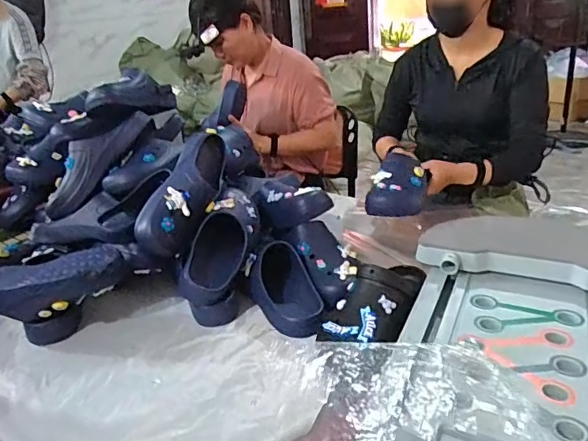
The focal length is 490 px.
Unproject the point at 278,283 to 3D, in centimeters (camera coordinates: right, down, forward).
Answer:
(-3.1, 11.9, 94.2)

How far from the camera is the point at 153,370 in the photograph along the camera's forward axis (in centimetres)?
77.5

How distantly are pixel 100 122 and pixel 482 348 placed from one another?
3.308ft

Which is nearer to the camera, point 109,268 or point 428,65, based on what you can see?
point 109,268

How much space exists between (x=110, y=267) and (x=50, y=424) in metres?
0.24

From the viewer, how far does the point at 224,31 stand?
1.61 meters

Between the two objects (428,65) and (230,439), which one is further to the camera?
(428,65)

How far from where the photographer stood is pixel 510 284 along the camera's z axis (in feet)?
2.67

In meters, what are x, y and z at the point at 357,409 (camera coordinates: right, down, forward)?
(0.070, 0.210, 0.561)

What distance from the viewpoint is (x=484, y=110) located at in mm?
1337

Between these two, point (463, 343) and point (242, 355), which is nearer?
point (463, 343)

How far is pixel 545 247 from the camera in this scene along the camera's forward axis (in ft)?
2.64

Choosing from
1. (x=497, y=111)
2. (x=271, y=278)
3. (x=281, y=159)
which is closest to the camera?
(x=271, y=278)

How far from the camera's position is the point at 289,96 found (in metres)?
1.65

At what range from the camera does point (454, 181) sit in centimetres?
123.1

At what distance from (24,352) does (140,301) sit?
0.21 m

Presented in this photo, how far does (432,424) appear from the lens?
0.56 m

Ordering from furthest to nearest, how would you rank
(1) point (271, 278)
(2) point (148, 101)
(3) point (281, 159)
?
(3) point (281, 159)
(2) point (148, 101)
(1) point (271, 278)

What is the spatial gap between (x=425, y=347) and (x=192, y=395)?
1.105ft

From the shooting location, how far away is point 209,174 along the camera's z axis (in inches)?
37.91

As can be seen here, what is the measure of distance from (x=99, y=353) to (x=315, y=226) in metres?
0.47

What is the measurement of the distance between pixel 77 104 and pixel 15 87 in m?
1.05

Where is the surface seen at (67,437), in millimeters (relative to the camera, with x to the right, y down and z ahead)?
(-310, 296, 669)
